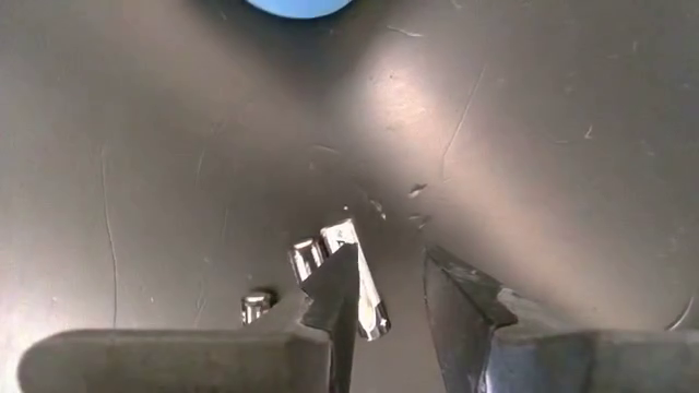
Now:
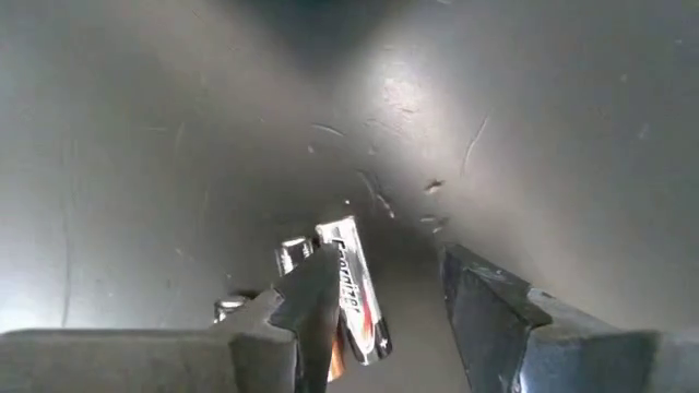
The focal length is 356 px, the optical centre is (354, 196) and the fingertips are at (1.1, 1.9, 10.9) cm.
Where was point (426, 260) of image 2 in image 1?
[414, 251]
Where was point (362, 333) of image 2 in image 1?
[364, 314]
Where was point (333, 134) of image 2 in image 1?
[329, 152]
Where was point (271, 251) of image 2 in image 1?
[284, 253]
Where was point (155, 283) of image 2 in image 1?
[188, 286]
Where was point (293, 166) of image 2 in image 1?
[297, 181]
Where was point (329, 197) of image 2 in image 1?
[330, 204]
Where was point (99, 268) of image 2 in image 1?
[140, 275]
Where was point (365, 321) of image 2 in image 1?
[366, 304]
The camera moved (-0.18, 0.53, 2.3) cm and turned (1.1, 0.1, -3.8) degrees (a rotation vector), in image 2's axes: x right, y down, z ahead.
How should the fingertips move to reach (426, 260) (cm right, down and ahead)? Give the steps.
Match in image 1: (414, 251)
Lens distortion: small, but the parallax is too slight for a reliable depth
Estimated depth ≈ 12.4 cm
Right of the camera = (x - centre x) × depth / focal length = (426 - 354) × 12.4 / 356 = 2.5 cm
Down from the camera = (y - centre y) × depth / focal length = (260 - 196) × 12.4 / 356 = 2.2 cm
From the fingertips = (right, down, depth) - fingertips = (2.5, 2.2, 12.4) - (1.1, 1.9, 10.9) = (1.4, 0.3, 1.5) cm
Between the fingers? maybe
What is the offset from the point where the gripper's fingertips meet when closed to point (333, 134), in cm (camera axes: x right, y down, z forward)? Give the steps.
Match in image 1: (329, 152)
Lens distortion: small
With the camera's turn undone = (329, 152) rotated by (-1.1, -0.1, 3.8) degrees = (331, 157)
Parallax in y = 157 - 134 = 23 px
Pixels from centre = 157 - 196 = -39 px
Depth = (focal length × move down - pixels from centre × move ahead) / parallax = (356 × 0.53 - (-39) × 2.3) / 23 = (188.68 - (-89.7)) / 23 = 278.38 / 23 = 12.1 cm
Right of the camera = (x - centre x) × depth / focal length = (333 - 354) × 12.1 / 356 = -0.7 cm
Down from the camera = (y - centre y) × depth / focal length = (134 - 196) × 12.1 / 356 = -2.1 cm
From the fingertips = (right, down, depth) - fingertips = (-0.7, -2.1, 12.1) - (1.1, 1.9, 10.9) = (-1.8, -4.0, 1.2) cm
Between the fingers? no
